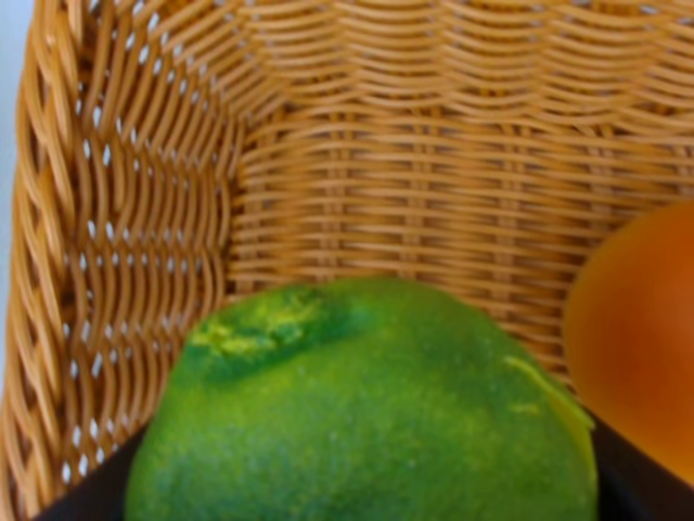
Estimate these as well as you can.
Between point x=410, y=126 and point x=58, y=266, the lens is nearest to point x=58, y=266.
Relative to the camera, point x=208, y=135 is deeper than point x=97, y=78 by 1.5 in.
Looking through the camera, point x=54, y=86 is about 5.6 in away.
